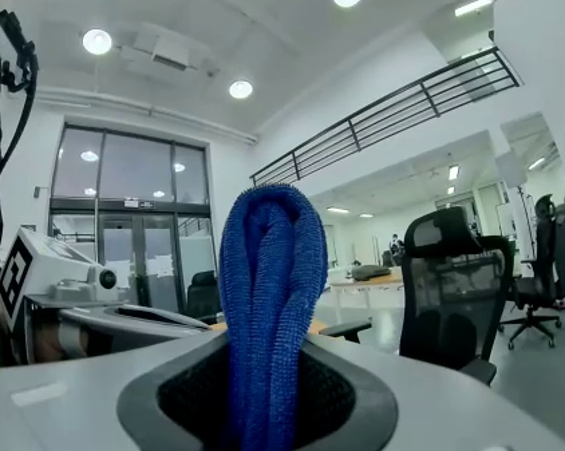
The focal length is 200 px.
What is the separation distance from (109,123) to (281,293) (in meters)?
5.385

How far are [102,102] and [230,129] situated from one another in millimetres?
3198

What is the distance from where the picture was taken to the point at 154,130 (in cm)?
397.1

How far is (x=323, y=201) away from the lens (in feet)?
16.483

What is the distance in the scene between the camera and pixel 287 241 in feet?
0.321

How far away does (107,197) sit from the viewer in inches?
127.19

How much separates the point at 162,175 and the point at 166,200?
619 millimetres

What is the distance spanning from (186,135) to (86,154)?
2398mm

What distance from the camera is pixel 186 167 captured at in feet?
15.577

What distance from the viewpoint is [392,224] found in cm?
656.1

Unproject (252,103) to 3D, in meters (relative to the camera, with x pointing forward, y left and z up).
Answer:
(4.910, 0.755, 3.275)

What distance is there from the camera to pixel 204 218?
15.850ft

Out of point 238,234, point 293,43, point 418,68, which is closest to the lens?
point 238,234

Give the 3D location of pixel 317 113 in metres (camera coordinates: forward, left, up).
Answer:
(4.380, -0.861, 2.618)

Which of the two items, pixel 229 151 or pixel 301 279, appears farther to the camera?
pixel 229 151

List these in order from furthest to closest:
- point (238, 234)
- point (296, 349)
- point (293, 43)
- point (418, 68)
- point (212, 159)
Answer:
point (212, 159), point (293, 43), point (418, 68), point (238, 234), point (296, 349)

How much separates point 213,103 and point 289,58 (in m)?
2.278

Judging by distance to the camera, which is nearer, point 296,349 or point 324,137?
point 296,349

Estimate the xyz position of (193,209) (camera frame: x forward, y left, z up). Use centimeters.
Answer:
(460.9, 215.8, 40.0)

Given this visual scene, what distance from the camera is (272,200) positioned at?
10.4 cm

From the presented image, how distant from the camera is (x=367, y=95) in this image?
140.01 inches

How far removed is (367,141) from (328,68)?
2091mm

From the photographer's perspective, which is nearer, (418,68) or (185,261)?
(418,68)
